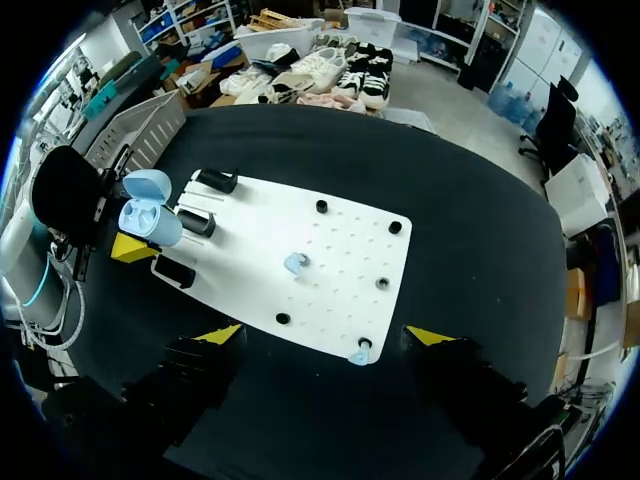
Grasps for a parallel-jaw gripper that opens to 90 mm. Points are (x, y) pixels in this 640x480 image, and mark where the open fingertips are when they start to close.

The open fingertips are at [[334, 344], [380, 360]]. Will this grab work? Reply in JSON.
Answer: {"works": true}

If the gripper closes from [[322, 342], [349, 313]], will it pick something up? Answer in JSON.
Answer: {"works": false, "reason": "misses"}

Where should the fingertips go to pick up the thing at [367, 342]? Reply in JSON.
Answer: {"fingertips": [[345, 337], [373, 360]]}

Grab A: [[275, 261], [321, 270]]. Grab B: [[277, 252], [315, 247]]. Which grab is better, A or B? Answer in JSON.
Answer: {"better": "A", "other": "slips"}

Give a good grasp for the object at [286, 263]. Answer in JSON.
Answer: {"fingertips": [[277, 270], [316, 268]]}

